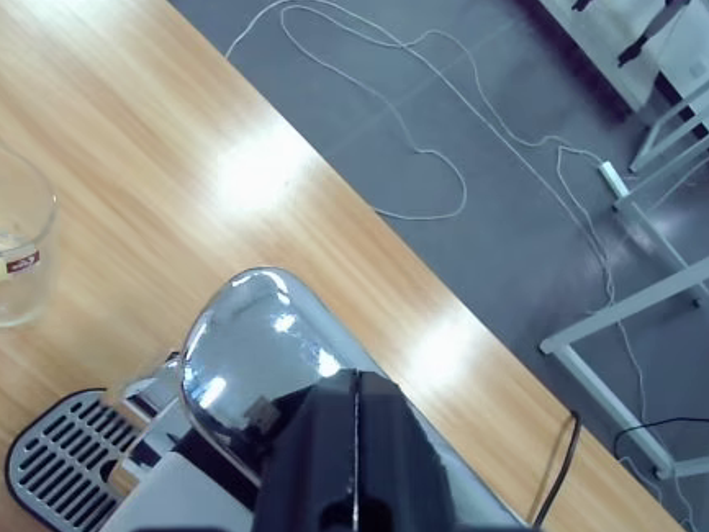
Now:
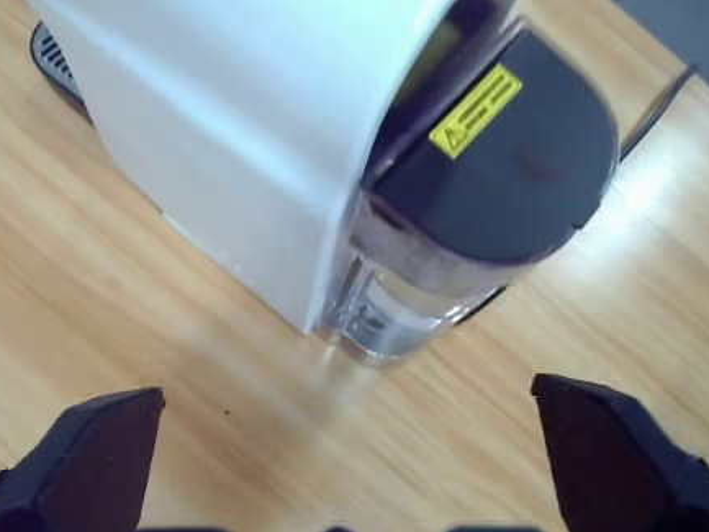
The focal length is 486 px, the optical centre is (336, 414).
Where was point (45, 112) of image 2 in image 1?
[6, 530]
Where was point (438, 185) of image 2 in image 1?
out of view
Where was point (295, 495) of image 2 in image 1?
out of view
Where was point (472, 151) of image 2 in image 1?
out of view
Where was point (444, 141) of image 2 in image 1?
out of view
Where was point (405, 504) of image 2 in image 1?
out of view
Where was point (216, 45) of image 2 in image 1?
out of view
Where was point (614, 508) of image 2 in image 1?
on the gripper
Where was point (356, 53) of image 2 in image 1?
out of view
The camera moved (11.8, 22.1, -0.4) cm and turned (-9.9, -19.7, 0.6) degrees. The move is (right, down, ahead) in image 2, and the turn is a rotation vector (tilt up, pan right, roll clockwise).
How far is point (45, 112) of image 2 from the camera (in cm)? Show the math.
Match in image 1: (6, 530)
Lens distortion: small
Corrected for the turn = (6, 530) rotated by (9.9, 19.7, -0.6) degrees = (216, 435)
Disparity in y = 435 - 112 = 323 px
Pixels from centre = 435 - 414 = 21 px
Depth = (focal length × move down - pixels from centre × move ahead) / disparity = (486 × 22.1 - 21 × (-0.4)) / 323 = (10740.6 - (-8.4)) / 323 = 10749 / 323 = 33.3 cm
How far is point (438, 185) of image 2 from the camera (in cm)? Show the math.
Match in image 1: out of view, so can't triangulate
Depth by eye ≈ 17.2 cm
